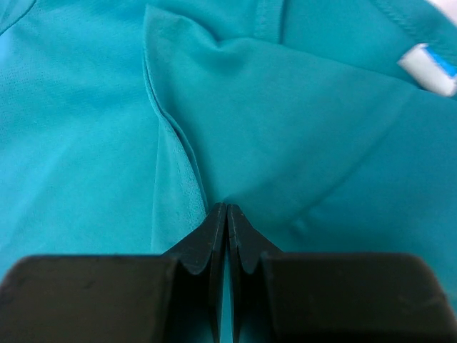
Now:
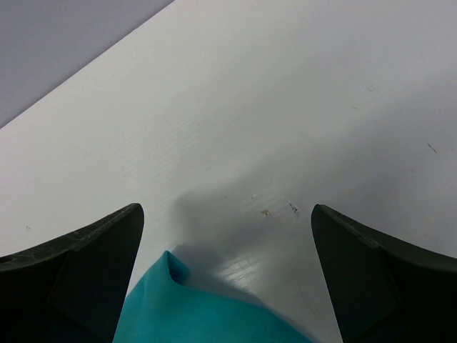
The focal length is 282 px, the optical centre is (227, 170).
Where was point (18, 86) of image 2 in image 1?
out of view
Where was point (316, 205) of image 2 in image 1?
on the gripper
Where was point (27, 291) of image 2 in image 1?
on the gripper
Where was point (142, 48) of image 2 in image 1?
out of view
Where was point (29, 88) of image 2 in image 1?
out of view
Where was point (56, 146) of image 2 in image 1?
out of view
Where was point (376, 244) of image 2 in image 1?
on the gripper
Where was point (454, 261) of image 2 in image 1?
on the gripper
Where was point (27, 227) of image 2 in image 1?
out of view
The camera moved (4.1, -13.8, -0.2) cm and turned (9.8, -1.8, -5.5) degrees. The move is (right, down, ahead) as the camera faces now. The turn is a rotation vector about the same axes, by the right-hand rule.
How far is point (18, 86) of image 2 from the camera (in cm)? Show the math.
Match in image 1: out of view, so can't triangulate
Depth by eye ~ 22.0 cm
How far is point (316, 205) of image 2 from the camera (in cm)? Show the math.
Match in image 1: it moves with the camera, so can't triangulate
Depth by eye ~ 13.9 cm
